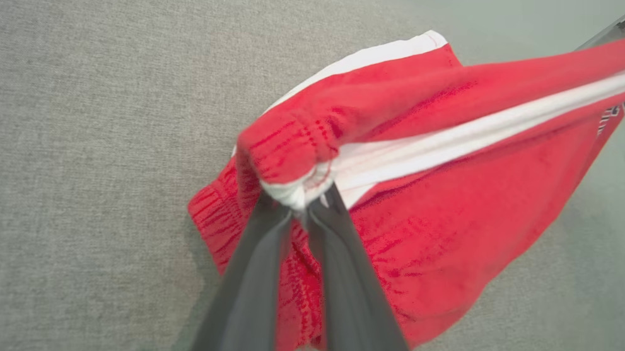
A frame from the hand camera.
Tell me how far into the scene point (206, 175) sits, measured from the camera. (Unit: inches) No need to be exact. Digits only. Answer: 6
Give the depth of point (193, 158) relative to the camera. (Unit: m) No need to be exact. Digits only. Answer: 0.15
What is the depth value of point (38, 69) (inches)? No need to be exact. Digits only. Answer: 5
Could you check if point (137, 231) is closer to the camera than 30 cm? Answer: Yes.
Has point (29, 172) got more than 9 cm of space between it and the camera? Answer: Yes.
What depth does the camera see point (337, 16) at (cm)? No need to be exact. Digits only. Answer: 26
